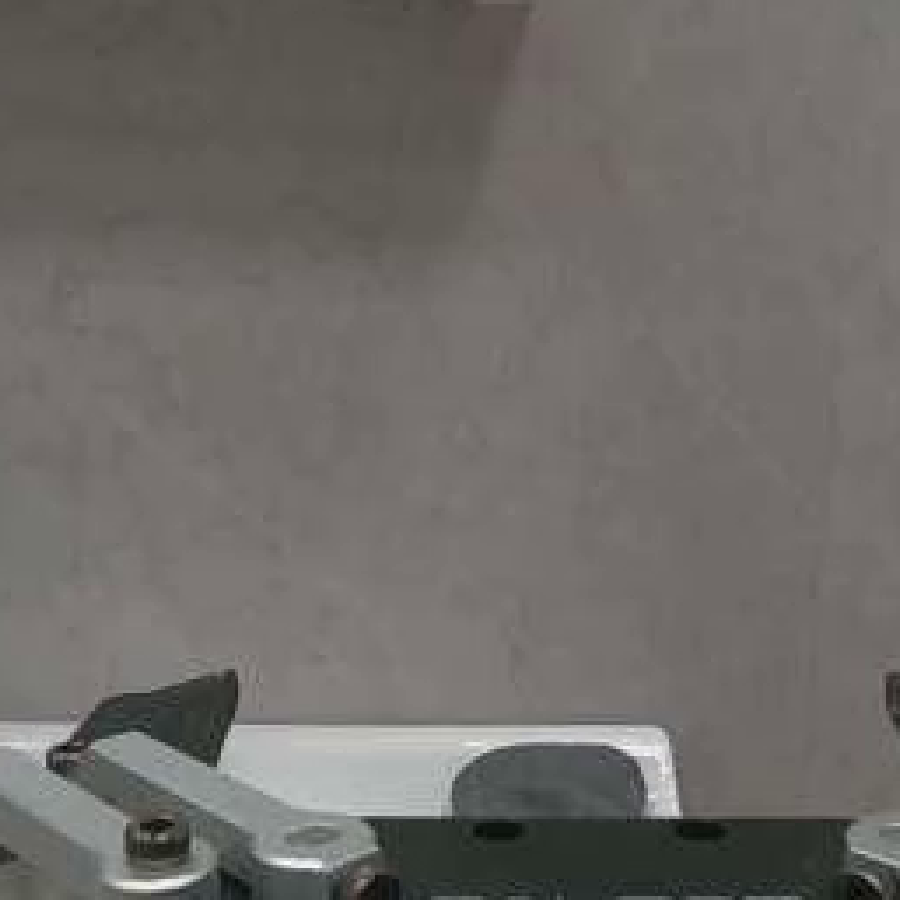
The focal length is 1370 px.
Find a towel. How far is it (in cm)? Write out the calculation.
Location: (551, 775)
Endpoints: (453, 782), (646, 782)
Span in the image = 646 - 453 = 193 px
Physical span ≈ 9.0 cm
Distance = focal length * physical span / span in the image = 1370 * 9.0 / 193 = 63.9 cm
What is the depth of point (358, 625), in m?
0.682
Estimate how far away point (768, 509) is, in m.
0.693
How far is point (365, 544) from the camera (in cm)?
67.5
